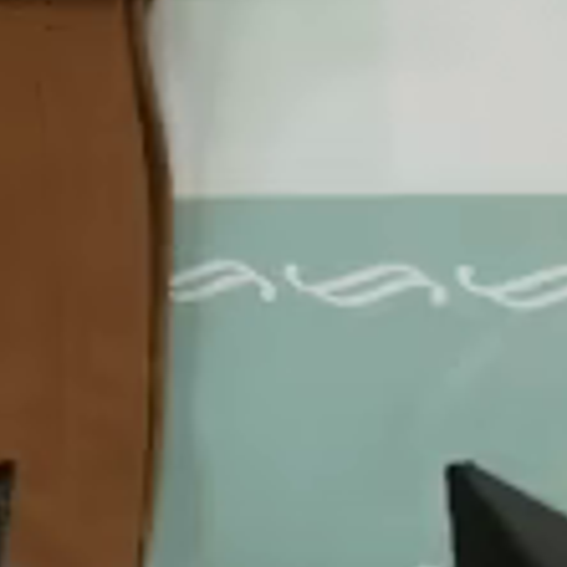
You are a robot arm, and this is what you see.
Taking depth into account, what's the distance between pixel (145, 365) and pixel (145, 186), in mm? A rough figure will do.
Answer: around 43 mm
Distance from pixel (17, 237) to pixel (400, 211), in mm? A rough figure will do.
Answer: around 85 mm
What's the depth to pixel (145, 365), in mm? A rough figure will do.
Answer: around 261 mm
Can you tell how far pixel (145, 186) is from the camera, in mm? A rough figure will do.
Answer: around 243 mm
If you stretched a string from pixel (380, 452) straight to pixel (508, 211), how long would it be, in mm? A rough figure will do.
Answer: around 62 mm
Would you say pixel (28, 360) or pixel (508, 211) is farther from the camera?
Answer: pixel (28, 360)
Quick one: depth of pixel (17, 237), in mm? A rough figure will do.
Answer: around 256 mm
What depth would a depth sensor at the camera report for pixel (380, 452), in mm? A rough figure will do.
Answer: around 258 mm
